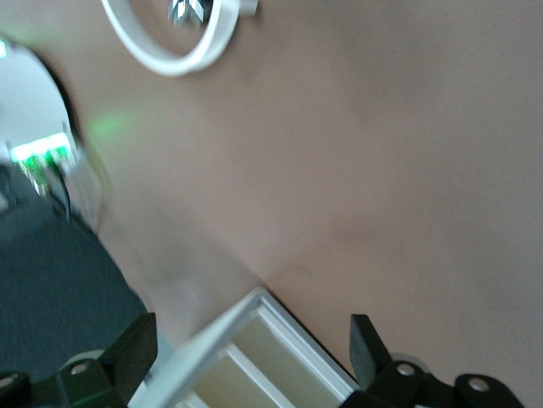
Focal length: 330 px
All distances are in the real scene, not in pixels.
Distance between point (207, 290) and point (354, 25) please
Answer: Roughly 43.9 cm in a straight line.
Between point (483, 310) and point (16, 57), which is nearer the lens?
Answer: Going with point (483, 310).
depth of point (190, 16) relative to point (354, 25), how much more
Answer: Roughly 6.0 cm farther from the camera.
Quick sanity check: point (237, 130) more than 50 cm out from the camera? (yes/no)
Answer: no
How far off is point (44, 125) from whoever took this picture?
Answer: I'd say 47.8 cm.
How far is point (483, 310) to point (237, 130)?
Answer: approx 28.0 cm
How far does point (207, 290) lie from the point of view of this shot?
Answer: Depth: 53.9 cm.
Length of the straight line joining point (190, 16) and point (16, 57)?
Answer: I get 35.3 cm.
